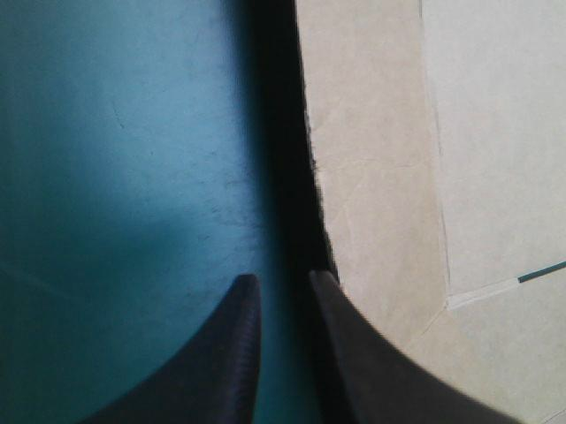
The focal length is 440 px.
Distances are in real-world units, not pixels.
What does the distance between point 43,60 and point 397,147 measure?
0.559ft

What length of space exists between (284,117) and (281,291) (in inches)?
3.36

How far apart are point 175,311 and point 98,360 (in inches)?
1.39

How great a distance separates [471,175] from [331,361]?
0.209 meters

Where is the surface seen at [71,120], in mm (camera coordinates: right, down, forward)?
(-83, -28, 176)

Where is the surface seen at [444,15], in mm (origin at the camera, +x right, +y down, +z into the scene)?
(92, -98, 246)

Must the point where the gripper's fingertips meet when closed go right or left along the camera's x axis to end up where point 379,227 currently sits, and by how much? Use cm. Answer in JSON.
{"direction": "right", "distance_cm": 5.1}

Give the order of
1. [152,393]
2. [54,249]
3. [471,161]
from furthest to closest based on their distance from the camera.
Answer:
[471,161] → [54,249] → [152,393]

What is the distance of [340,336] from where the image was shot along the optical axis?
0.084 metres

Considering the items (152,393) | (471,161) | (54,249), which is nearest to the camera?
(152,393)

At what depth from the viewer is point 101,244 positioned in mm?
181

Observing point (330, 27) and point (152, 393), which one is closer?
point (152, 393)

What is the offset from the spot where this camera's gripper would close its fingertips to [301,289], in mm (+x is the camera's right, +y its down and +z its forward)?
(9, 18, 99)

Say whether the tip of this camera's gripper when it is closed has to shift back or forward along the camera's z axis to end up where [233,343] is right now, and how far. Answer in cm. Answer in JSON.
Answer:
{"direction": "back", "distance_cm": 3.8}

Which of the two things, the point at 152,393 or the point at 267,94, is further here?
the point at 267,94

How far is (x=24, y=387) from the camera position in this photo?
17.2 centimetres

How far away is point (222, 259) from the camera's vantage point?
0.663 feet

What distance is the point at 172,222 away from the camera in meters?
0.192

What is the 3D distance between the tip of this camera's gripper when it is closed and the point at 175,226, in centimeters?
8.8

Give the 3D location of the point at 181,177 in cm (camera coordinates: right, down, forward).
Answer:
(-4.3, -0.6, 19.3)

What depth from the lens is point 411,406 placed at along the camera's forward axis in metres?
0.061

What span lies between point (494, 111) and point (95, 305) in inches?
9.43

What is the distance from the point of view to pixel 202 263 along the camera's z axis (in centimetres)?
19.9

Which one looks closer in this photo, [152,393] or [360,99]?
[152,393]

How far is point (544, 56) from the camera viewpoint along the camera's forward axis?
27.9 centimetres

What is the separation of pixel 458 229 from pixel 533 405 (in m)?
0.139

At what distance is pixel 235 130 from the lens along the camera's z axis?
20.3 centimetres
